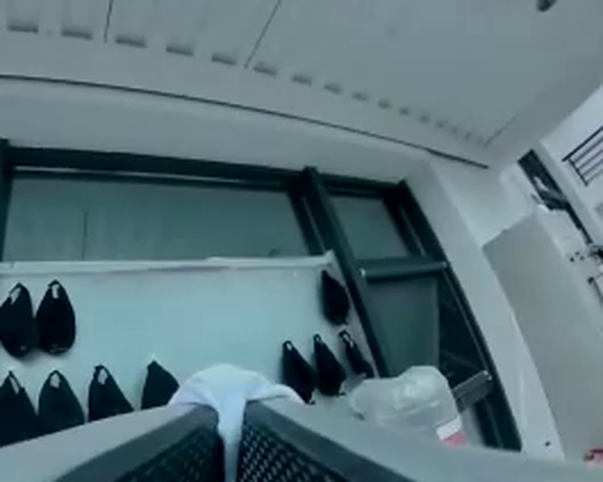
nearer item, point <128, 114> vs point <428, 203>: Point <128, 114>.
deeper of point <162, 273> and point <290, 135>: Point <290, 135>.
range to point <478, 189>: 9 ft.
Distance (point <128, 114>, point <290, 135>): 3 ft.
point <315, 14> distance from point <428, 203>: 5 ft.
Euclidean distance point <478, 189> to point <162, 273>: 9 ft.
